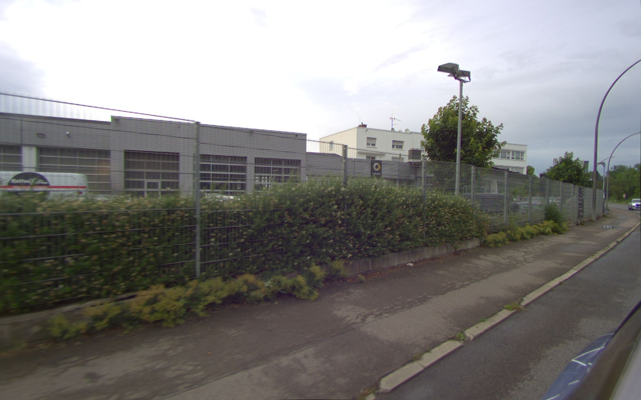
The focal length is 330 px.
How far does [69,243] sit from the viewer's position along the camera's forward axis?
319 cm

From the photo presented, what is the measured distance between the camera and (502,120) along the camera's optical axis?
12579 millimetres

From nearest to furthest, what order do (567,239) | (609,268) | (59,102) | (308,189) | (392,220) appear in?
(59,102) → (308,189) → (392,220) → (609,268) → (567,239)

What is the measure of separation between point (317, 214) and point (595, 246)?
378 inches

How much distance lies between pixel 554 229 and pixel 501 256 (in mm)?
6649

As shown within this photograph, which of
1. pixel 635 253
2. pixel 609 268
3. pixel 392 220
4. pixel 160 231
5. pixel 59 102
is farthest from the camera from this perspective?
pixel 635 253

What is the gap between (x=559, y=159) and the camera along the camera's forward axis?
1108 inches

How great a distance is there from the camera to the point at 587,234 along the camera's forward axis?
1261 centimetres

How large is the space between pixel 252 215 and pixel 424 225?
4.26 metres

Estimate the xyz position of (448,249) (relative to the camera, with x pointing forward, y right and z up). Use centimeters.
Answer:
(782, 311, -121)

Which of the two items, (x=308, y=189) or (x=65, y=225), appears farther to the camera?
(x=308, y=189)

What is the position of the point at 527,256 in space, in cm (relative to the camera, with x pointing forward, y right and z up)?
(786, 501, -137)

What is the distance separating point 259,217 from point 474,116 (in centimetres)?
1163

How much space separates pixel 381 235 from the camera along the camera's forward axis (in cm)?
603

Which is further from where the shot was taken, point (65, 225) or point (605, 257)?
point (605, 257)

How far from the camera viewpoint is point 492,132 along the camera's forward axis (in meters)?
12.4

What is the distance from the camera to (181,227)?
392 cm

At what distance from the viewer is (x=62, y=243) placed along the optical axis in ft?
10.4

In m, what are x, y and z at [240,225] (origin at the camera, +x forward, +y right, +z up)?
(4.37, -1.00, -0.37)

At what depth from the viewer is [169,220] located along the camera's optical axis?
3801 mm

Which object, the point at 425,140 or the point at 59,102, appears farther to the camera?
the point at 425,140

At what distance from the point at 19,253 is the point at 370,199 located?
15.1 ft

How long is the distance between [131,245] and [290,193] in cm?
222
